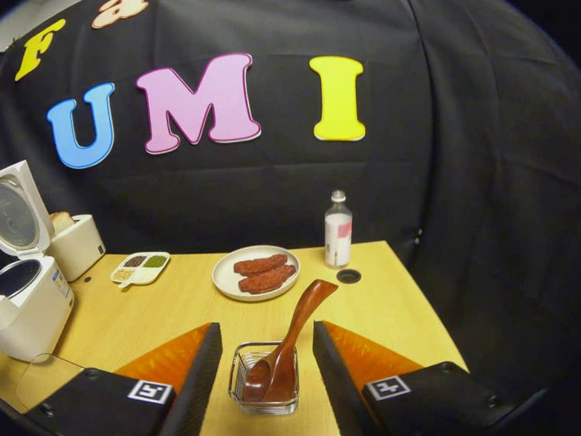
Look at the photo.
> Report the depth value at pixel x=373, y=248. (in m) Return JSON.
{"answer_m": 0.606}
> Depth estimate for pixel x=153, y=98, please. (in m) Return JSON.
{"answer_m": 0.554}
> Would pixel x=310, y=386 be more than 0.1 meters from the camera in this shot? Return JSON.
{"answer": true}
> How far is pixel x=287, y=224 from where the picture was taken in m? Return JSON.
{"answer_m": 0.760}
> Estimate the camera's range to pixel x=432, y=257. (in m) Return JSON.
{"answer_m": 0.736}
